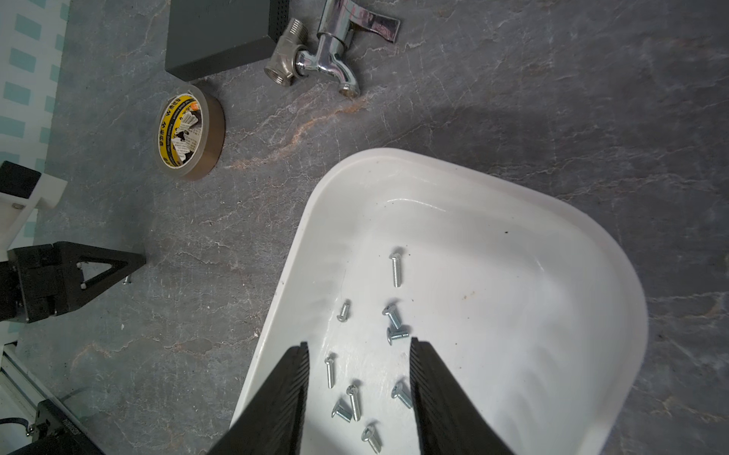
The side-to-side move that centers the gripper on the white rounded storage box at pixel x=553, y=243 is 0.101 m to the right.
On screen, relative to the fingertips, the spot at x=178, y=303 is higher.
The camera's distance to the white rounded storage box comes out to 0.134 m.
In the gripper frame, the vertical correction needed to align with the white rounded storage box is 0.017 m up.
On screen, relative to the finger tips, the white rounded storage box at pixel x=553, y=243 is higher.
